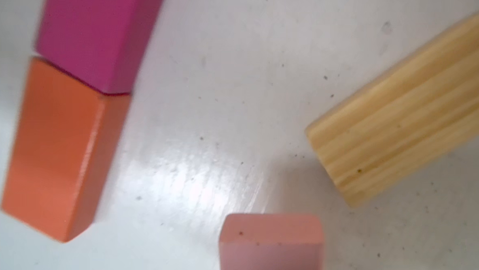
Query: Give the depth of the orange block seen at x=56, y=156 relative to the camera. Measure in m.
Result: 0.102 m
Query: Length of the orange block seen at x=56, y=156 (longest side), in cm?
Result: 5.9 cm
